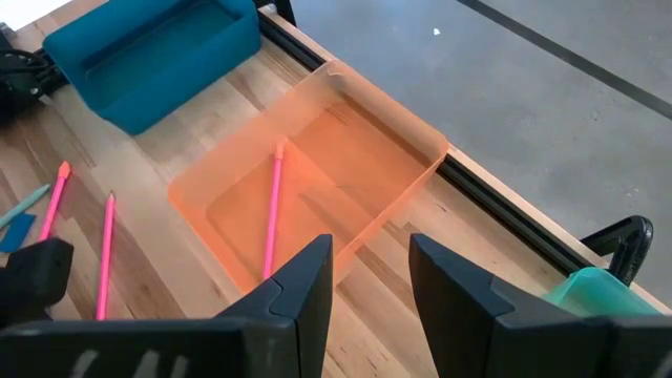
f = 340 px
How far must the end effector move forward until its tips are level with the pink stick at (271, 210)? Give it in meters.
Roughly 0.274 m.
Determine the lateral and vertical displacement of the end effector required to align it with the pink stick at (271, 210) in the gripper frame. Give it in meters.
0.096 m to the left / 0.109 m down.
